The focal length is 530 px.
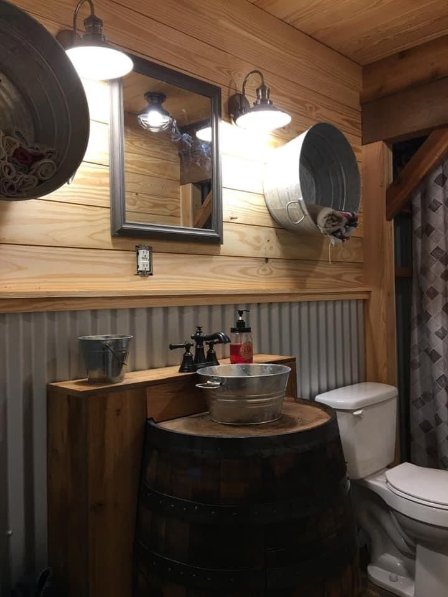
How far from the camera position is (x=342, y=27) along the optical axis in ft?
7.86

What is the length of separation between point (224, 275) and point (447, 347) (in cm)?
146

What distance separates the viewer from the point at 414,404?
298 cm

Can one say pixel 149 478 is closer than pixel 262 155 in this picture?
Yes

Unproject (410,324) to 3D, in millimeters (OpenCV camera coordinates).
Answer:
(1077, 152, 3051)

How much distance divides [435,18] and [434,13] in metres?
0.04

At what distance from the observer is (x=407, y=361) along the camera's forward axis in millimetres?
3234

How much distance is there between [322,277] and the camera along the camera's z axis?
252 cm

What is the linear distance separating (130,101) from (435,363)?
2.08m

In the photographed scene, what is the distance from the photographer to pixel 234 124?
213cm

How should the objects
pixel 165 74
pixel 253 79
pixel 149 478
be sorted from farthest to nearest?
pixel 253 79, pixel 165 74, pixel 149 478

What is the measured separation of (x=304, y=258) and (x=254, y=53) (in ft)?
2.97

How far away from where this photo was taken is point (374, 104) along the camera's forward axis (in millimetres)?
2719

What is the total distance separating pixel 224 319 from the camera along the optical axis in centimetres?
202

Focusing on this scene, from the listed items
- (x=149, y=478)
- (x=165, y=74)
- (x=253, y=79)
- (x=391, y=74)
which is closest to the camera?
(x=149, y=478)

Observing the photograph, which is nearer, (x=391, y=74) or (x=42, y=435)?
(x=42, y=435)

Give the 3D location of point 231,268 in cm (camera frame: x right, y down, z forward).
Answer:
(3, -12, 210)

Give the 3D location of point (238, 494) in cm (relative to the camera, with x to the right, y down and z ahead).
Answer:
(3, 46, 124)

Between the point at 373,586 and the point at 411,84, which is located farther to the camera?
the point at 411,84

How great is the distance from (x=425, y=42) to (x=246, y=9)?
0.91 meters

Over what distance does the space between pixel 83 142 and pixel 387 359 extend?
6.20 feet

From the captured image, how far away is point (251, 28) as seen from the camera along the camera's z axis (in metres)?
2.22

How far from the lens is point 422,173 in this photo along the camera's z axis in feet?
8.61
